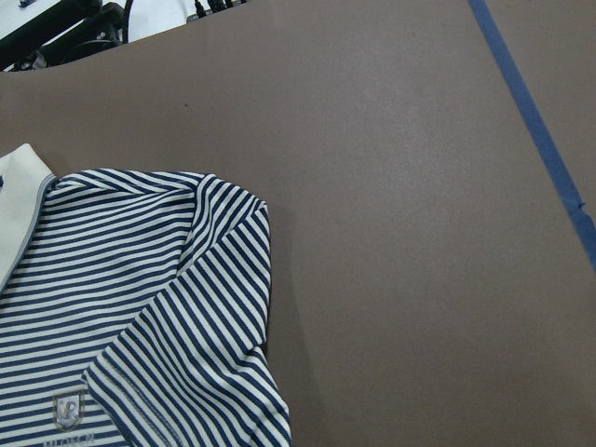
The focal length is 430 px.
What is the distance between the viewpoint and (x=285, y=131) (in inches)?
11.41

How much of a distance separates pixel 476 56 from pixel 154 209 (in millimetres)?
232

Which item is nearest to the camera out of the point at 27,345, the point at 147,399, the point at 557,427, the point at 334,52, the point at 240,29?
the point at 557,427

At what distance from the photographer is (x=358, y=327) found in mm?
237

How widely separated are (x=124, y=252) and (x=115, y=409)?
93 mm

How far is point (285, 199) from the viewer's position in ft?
0.896

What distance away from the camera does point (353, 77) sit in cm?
29.4

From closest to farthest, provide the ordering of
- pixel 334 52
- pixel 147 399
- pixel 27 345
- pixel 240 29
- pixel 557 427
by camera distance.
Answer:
1. pixel 557 427
2. pixel 147 399
3. pixel 27 345
4. pixel 334 52
5. pixel 240 29

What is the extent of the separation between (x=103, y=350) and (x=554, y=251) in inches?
10.24

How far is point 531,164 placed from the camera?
250 millimetres

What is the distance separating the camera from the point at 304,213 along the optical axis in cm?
26.7

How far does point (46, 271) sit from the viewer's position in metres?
0.284

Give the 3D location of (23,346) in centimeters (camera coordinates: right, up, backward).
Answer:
(-17.3, -7.8, -26.9)

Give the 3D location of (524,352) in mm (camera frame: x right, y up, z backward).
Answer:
(114, -66, -217)

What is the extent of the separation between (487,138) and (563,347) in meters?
0.124

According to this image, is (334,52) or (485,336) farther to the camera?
(334,52)

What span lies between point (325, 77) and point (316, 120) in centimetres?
3.4

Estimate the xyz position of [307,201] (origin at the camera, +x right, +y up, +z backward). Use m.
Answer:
(0.005, 0.013, -0.269)

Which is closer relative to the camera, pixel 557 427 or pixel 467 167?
pixel 557 427

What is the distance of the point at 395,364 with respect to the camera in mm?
227

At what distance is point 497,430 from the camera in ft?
0.682

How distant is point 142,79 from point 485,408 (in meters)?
0.315

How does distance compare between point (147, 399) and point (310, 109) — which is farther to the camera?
point (310, 109)
